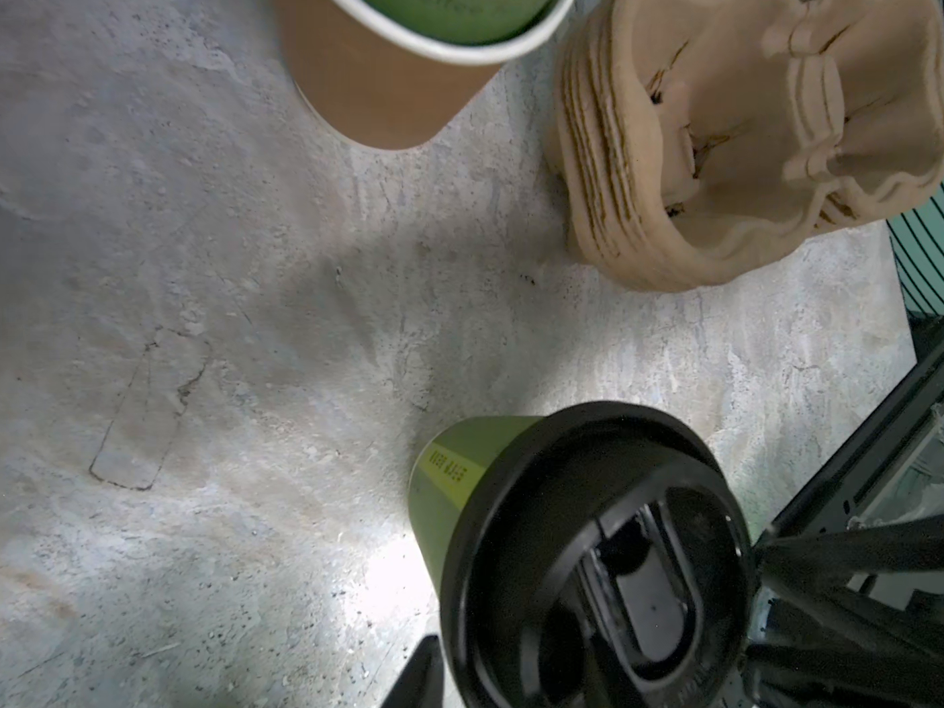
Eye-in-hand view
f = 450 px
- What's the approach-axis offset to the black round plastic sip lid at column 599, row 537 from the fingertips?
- 10 millimeters
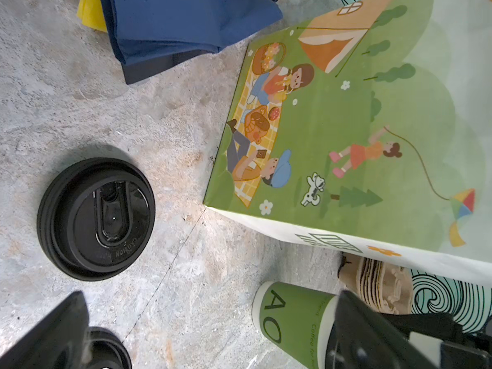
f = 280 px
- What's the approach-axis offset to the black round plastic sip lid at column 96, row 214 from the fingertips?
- 100 millimeters
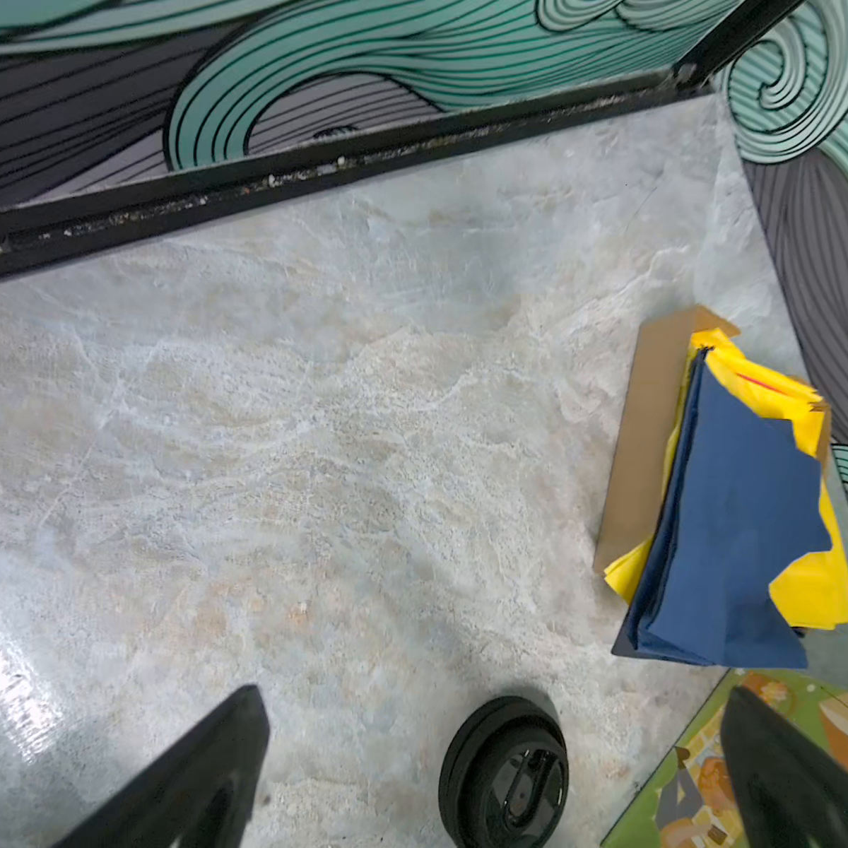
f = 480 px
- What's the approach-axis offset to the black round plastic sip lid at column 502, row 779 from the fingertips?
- 109 millimeters
